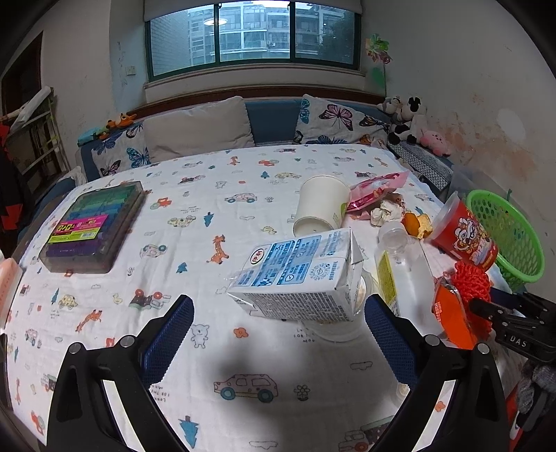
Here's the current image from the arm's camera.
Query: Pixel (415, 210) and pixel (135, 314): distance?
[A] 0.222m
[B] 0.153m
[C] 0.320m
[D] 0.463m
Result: D
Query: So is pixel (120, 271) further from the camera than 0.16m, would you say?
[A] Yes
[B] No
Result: A
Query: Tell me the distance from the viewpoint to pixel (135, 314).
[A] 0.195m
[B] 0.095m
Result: A
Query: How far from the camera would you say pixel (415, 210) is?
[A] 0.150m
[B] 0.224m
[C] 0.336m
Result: C
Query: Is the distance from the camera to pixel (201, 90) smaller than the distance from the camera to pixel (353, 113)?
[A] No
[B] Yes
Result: A
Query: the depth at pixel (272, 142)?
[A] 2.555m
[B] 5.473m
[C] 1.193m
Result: C
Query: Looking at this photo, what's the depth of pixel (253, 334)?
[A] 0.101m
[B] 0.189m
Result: B
